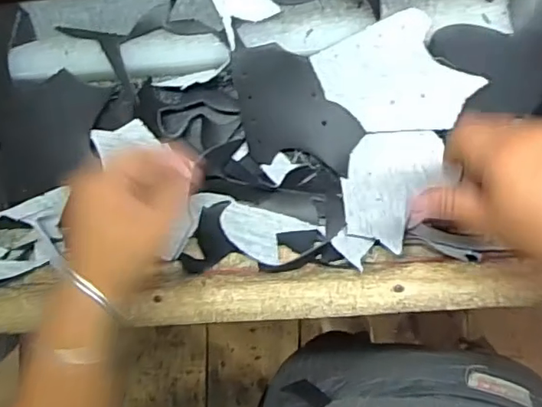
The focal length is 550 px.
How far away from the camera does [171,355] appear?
1.32m

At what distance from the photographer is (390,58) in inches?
18.73

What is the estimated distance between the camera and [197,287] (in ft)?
1.49

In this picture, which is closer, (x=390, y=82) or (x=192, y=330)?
(x=390, y=82)

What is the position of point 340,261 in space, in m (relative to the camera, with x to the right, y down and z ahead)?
(0.061, 0.051, 0.477)

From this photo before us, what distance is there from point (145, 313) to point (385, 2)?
0.33 metres

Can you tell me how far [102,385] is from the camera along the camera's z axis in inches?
14.88

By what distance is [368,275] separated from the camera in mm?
452

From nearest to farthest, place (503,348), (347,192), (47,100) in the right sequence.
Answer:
(347,192) < (47,100) < (503,348)

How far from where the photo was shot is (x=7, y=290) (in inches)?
18.89

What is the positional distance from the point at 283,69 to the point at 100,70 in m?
0.17

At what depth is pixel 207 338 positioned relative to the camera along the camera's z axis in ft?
4.35

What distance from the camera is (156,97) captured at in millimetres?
520

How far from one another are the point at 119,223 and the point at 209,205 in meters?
0.13

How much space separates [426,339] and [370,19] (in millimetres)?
985

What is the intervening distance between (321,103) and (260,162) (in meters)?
0.08

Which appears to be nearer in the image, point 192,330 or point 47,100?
point 47,100

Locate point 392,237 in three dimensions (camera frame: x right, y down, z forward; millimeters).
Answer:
(101, 29, 455)

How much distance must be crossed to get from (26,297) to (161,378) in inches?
35.49

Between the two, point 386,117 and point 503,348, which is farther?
point 503,348

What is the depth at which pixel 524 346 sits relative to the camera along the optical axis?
51.16 inches

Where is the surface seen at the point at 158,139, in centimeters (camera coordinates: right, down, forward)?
(-10.2, -5.8, 50.1)

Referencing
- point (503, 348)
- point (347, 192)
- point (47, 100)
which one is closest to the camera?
point (347, 192)
